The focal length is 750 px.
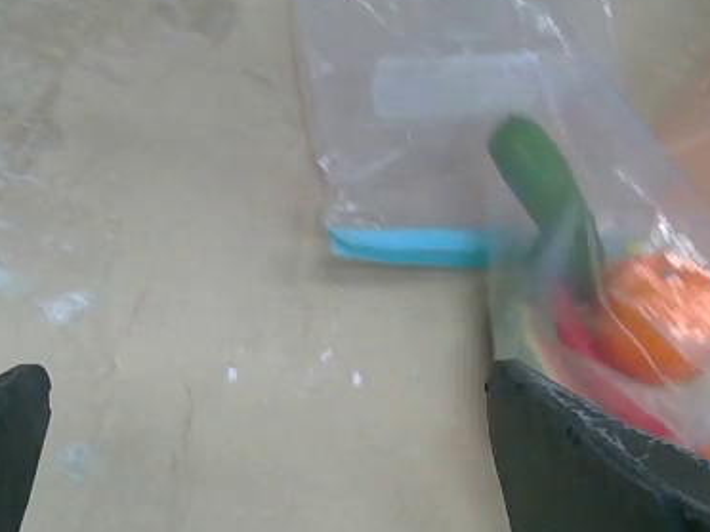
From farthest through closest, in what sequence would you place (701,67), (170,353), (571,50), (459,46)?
(701,67), (571,50), (459,46), (170,353)

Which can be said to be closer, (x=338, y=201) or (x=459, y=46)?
(x=338, y=201)

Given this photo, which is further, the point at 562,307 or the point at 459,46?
the point at 459,46

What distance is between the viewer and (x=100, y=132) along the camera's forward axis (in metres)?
0.358

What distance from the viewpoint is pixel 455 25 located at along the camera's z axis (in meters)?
0.483

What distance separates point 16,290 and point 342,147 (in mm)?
193

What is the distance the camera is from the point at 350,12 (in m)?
0.444

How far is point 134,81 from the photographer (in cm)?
37.1

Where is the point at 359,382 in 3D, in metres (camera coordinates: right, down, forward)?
(0.002, 0.063, 0.406)

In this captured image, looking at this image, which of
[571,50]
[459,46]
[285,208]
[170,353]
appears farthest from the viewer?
[571,50]

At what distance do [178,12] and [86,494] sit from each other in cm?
24.8

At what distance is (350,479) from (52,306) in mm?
176

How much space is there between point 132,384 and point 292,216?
0.404 ft

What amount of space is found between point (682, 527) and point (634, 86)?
53.7 cm

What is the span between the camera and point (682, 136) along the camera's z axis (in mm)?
501

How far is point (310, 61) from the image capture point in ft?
1.393

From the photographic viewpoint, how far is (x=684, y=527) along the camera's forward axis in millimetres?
77

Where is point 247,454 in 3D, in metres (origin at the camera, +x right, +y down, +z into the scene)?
(-0.054, 0.094, 0.368)

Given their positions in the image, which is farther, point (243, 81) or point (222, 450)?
point (243, 81)

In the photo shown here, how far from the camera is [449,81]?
1.549 ft

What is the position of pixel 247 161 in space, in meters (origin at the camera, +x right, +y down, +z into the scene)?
(-0.058, -0.056, 0.395)

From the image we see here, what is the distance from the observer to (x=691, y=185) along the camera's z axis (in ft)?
1.661

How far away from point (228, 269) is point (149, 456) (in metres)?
0.099
